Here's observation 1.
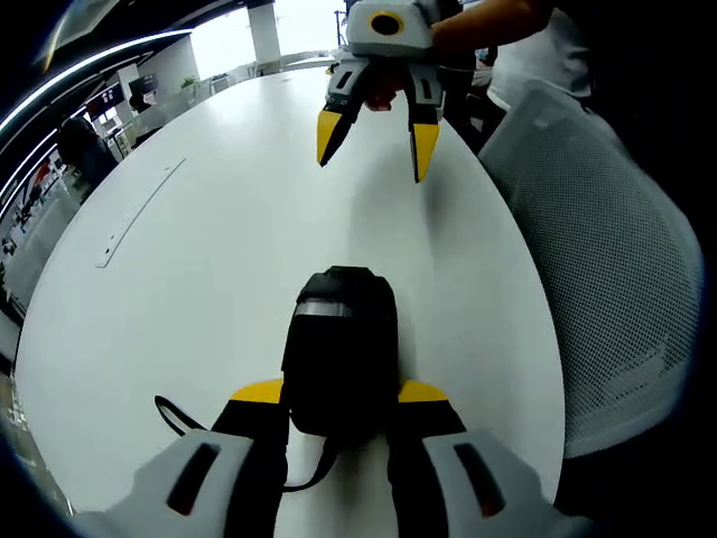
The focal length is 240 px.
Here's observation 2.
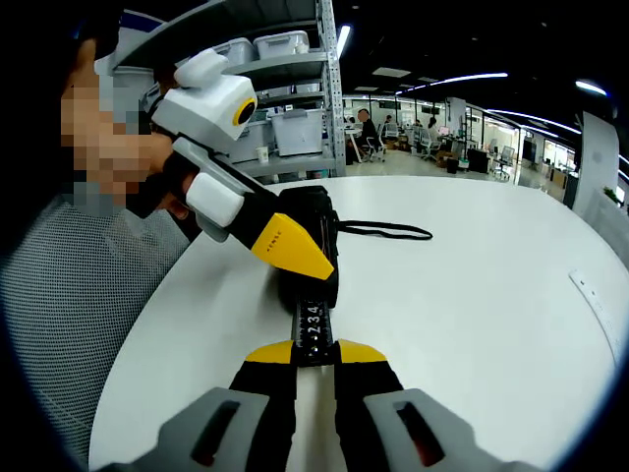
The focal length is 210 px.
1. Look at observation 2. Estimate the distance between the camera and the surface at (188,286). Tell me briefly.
Maybe 19.9 centimeters.
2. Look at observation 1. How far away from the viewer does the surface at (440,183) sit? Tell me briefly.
27.3 centimeters.
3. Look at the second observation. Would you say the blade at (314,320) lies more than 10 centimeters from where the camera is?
yes
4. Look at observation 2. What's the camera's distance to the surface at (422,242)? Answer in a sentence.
It's roughly 23.7 centimeters from the lens.
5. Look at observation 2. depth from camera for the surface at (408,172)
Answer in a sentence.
I'd say 344.9 centimeters.
